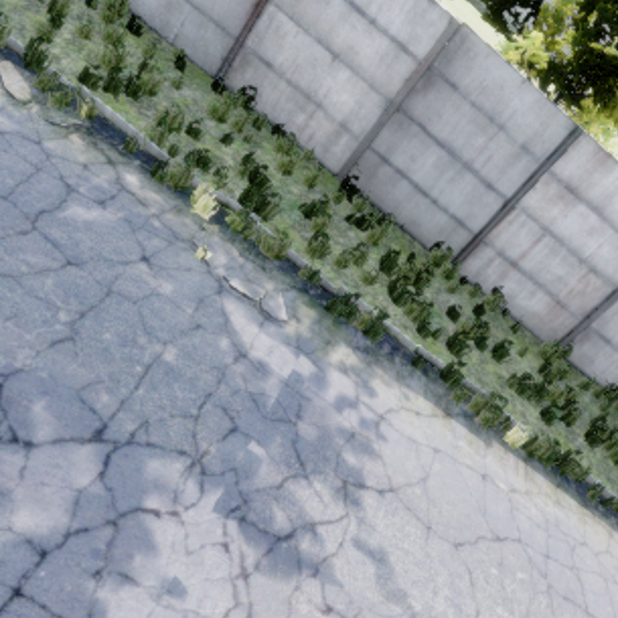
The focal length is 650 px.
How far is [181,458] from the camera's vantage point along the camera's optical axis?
6.27 metres

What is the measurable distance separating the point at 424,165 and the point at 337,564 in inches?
324

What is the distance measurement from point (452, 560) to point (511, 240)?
719 centimetres

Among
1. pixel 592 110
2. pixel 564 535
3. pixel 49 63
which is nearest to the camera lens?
pixel 564 535

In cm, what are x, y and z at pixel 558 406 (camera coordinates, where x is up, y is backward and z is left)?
(-169, -1062, -433)

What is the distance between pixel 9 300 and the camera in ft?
21.4

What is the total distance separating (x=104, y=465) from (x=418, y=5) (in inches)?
355

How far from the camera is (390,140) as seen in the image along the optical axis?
12.3 m

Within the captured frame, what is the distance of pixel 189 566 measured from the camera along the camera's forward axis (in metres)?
5.55

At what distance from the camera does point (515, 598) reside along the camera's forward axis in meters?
7.32

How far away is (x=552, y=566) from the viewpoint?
26.6 ft

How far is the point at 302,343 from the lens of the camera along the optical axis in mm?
8539

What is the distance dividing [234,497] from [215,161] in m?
6.04

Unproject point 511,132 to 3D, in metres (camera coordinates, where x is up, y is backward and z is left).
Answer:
(3.27, -11.59, -3.80)

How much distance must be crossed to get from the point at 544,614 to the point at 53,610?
545 centimetres

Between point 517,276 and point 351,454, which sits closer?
point 351,454

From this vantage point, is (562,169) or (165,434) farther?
(562,169)

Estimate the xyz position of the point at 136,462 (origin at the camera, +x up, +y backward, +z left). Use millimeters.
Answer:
(-1347, -5994, 1438)

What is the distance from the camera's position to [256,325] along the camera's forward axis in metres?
8.28

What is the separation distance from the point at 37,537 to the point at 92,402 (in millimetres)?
1370

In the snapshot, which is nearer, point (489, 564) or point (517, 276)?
point (489, 564)

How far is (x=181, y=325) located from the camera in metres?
7.54

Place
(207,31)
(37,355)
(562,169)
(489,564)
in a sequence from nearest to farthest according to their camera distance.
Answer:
(37,355)
(489,564)
(562,169)
(207,31)
